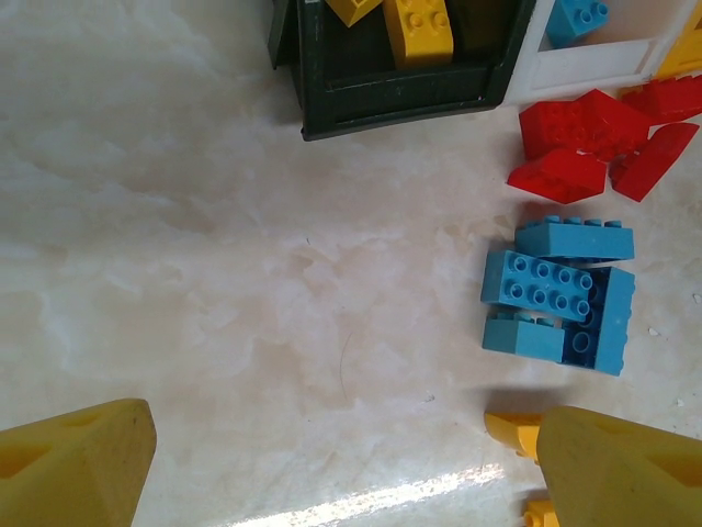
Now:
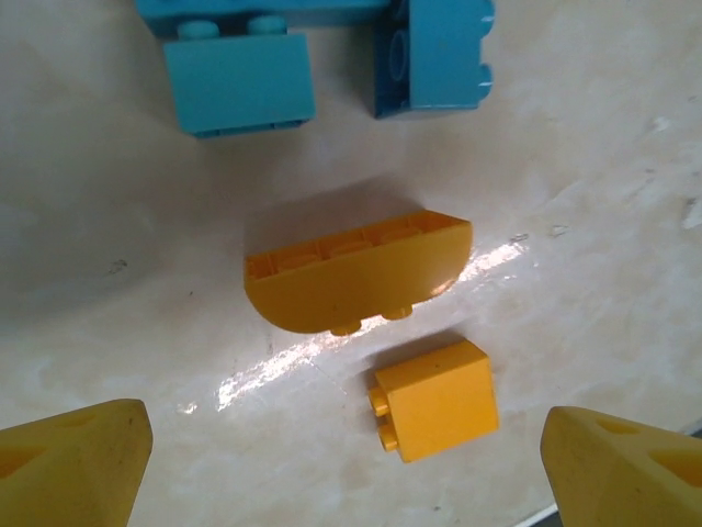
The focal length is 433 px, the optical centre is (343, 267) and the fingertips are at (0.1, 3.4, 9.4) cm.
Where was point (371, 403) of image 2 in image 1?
[526, 521]
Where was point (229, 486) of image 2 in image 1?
out of view
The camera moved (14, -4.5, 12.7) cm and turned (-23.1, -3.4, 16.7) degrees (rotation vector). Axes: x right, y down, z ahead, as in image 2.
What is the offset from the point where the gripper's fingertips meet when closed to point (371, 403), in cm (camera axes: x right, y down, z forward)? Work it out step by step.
In image 1: (526, 521)
Lens distortion: small
Without the rotation = (526, 521) rotated by (23.1, 3.4, -16.7) degrees = (571, 270)
Disparity in x = 571 - 371 = 200 px
Pixels from centre = 571 - 343 = 228 px
Depth = (focal length * move right - pixels from centre * move ahead) / disparity = (433 * 14 - 228 * 12.7) / 200 = (6062 - 2895.6) / 200 = 3166.4 / 200 = 15.8 cm
Right of the camera = (x - centre x) * depth / focal length = (371 - 343) * 15.8 / 433 = 1.0 cm
Down from the camera = (y - centre y) * depth / focal length = (403 - 267) * 15.8 / 433 = 5.0 cm
From the fingertips = (right, down, depth) - fingertips = (1.0, 5.0, 15.8) - (0.1, 3.4, 9.4) = (0.9, 1.6, 6.4) cm
Between the fingers? no
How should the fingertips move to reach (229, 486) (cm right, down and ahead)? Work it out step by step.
In image 1: out of view, so can't triangulate
Estimated depth ~ 15.7 cm
Right of the camera = (x - centre x) * depth / focal length = (229 - 343) * 15.7 / 433 = -4.1 cm
Down from the camera = (y - centre y) * depth / focal length = (486 - 267) * 15.7 / 433 = 7.9 cm
From the fingertips = (right, down, depth) - fingertips = (-4.1, 7.9, 15.7) - (0.1, 3.4, 9.4) = (-4.2, 4.5, 6.3) cm
Between the fingers? no
